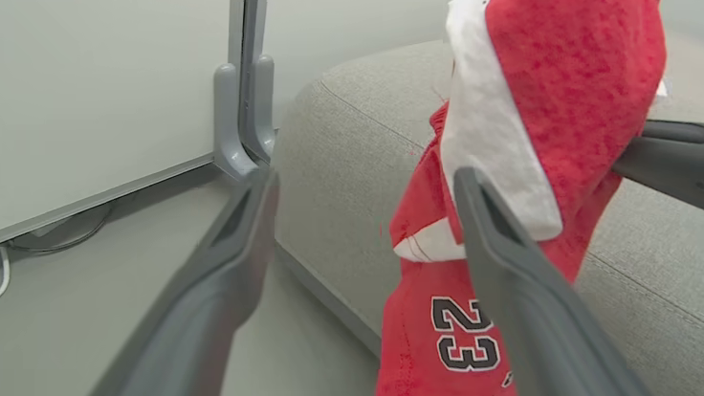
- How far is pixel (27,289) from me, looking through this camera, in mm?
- 649 millimetres
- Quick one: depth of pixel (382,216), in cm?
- 46.2 centimetres
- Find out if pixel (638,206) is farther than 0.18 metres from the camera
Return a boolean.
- true
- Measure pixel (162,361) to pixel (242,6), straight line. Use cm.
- 71.8 centimetres
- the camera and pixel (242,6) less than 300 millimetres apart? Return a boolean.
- false
